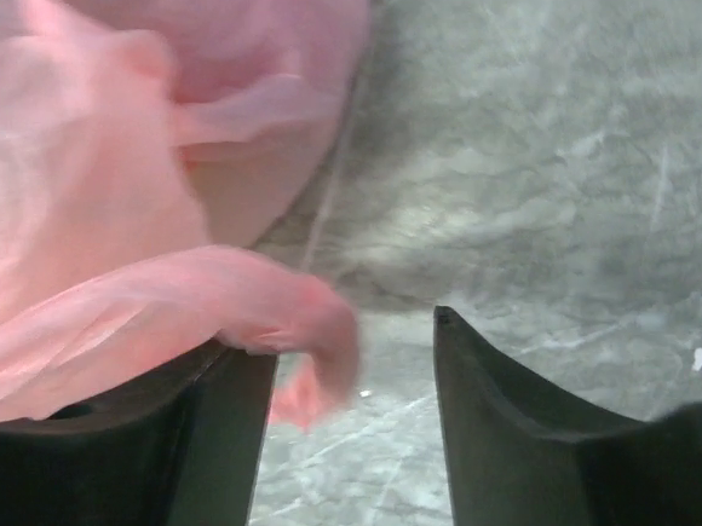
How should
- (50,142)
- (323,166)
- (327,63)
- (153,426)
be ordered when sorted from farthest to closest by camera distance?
(323,166)
(327,63)
(50,142)
(153,426)

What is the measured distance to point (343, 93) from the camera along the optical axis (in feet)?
0.72

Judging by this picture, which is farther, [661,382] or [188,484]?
[661,382]

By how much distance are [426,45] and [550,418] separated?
174mm

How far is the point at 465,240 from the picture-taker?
0.682 feet

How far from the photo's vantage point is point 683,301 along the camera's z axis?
17.7 cm

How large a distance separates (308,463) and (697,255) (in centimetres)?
18.6

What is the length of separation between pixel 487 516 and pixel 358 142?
0.17 m

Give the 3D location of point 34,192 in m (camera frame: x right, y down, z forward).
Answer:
(-0.087, -0.019, 0.146)

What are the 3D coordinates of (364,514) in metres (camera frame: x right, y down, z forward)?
(0.006, 0.114, 0.239)

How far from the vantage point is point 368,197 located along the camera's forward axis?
224 millimetres

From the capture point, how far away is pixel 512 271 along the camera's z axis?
7.92 inches

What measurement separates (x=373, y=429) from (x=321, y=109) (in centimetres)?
13.9

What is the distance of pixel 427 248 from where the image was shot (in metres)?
0.21

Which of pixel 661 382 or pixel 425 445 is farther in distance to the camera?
pixel 425 445

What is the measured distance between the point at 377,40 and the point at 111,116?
115 millimetres

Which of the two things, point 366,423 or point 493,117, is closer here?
point 493,117

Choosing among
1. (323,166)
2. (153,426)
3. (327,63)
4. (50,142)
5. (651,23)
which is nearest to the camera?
(153,426)

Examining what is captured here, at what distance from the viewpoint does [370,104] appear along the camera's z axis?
22.0 cm

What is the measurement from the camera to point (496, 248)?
0.20 metres

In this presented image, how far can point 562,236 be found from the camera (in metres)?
0.19

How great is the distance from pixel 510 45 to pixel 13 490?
0.654 ft

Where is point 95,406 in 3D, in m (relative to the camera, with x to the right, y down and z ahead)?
(-0.038, 0.021, 0.080)
